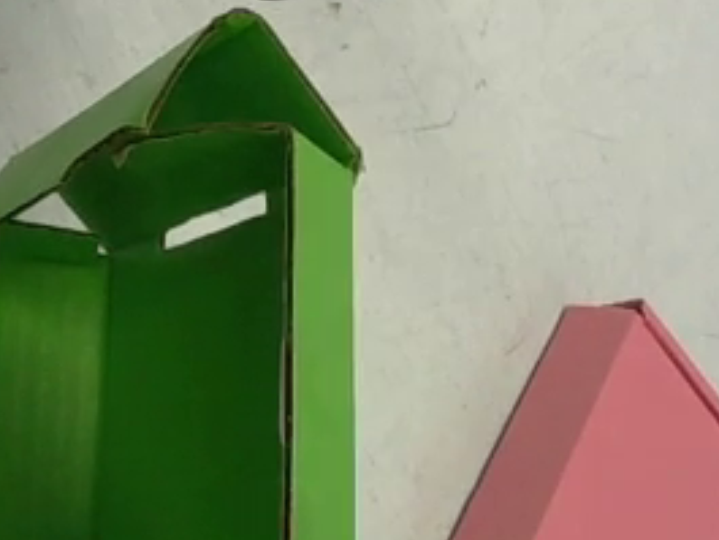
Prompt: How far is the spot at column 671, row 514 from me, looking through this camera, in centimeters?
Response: 30.1 centimeters

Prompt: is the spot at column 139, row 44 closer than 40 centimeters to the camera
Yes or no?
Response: yes

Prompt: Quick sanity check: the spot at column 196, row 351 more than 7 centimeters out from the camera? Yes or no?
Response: yes

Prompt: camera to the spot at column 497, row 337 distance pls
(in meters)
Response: 0.302 meters

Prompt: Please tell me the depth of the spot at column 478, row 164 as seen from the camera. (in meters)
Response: 0.307 meters

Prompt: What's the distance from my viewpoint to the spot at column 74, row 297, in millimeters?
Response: 175 millimeters

